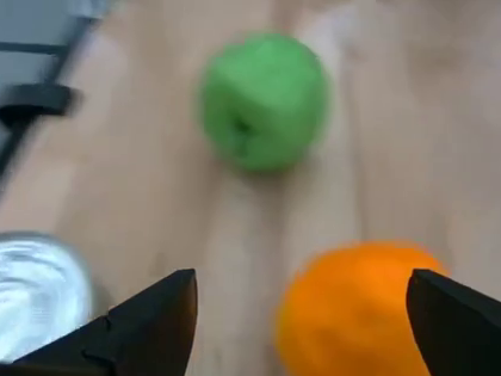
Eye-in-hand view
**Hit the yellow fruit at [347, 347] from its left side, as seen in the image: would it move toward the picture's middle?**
no

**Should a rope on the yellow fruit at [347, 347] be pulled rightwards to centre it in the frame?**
no

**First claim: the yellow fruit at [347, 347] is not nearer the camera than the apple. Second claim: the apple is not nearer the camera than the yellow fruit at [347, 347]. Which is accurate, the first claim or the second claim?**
the second claim

